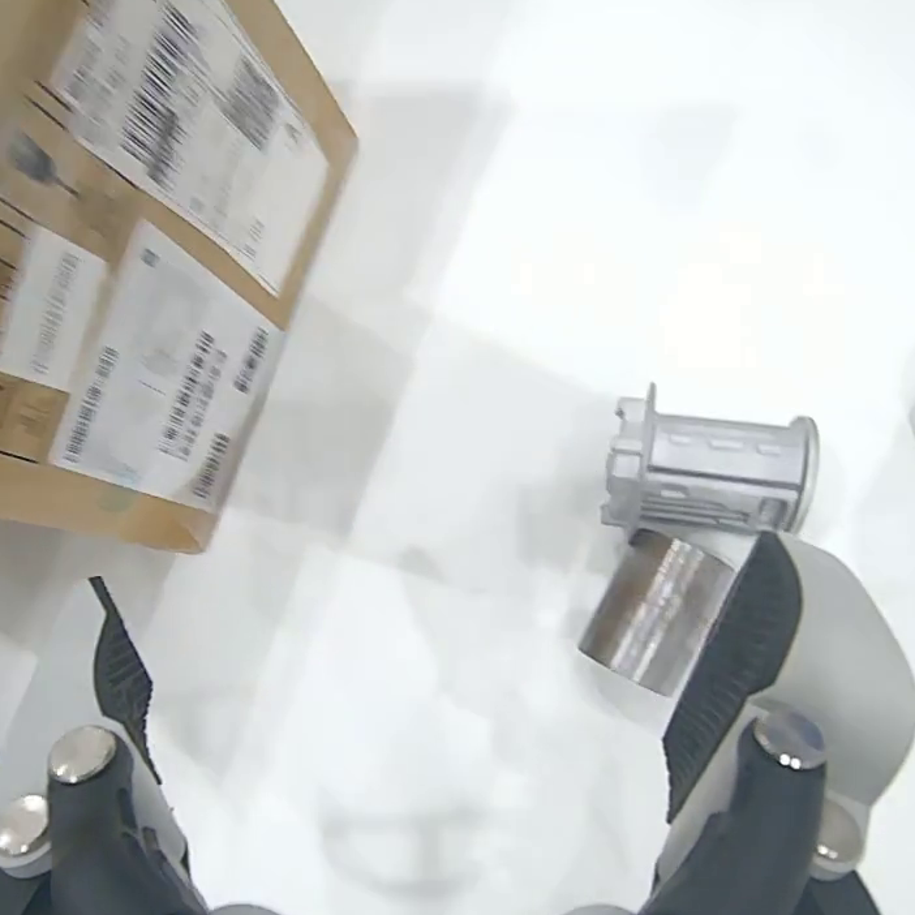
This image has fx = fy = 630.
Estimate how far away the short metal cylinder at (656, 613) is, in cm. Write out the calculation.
Actual size ≈ 5.3 cm
Edges: (625, 678), (689, 544)
Size in the image = √((689 − 625)² + (678 − 544)²) = 148 px
Depth = focal length × actual size ÷ size in the image = 630 × 5.3 ÷ 148 = 22.6 cm
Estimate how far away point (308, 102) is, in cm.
29.5
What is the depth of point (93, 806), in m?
0.074
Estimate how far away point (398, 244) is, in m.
0.314
